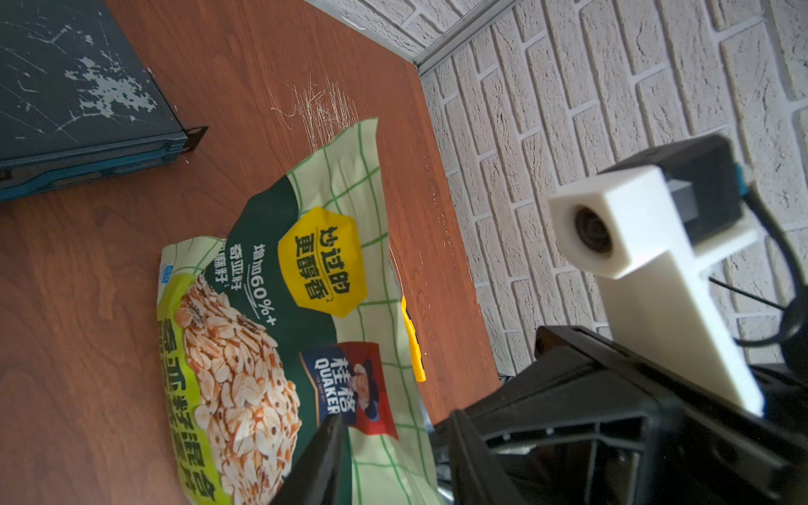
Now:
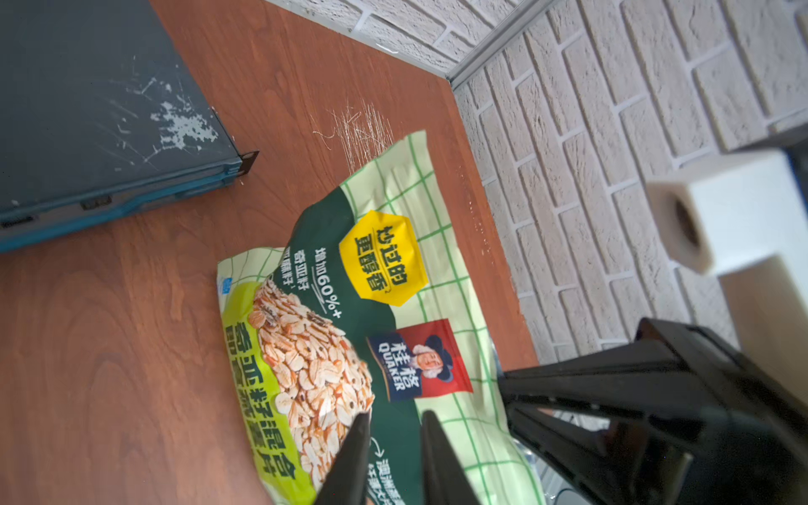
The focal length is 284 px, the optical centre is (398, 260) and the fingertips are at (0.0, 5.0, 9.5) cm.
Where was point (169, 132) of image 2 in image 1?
[91, 95]
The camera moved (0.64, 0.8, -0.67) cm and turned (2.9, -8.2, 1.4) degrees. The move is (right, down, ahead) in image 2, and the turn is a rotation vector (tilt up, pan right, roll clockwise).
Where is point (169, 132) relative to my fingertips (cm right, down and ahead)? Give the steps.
Match in image 1: (91, 95)
Lens distortion: small
Corrected for the turn = (91, 95) rotated by (-2.9, 8.2, -1.4) degrees = (171, 139)
Disparity in y = 139 − 132 = 7 px, too small to triangulate
Depth ≈ 21.5 cm
Right of the camera ≈ -17.3 cm
Down from the camera ≈ -9.1 cm
From the fingertips = (right, down, depth) − fingertips = (-17.3, -9.1, 21.5) − (0.0, 5.0, 9.5) = (-17.3, -14.1, 12.0) cm
Between the fingers? no
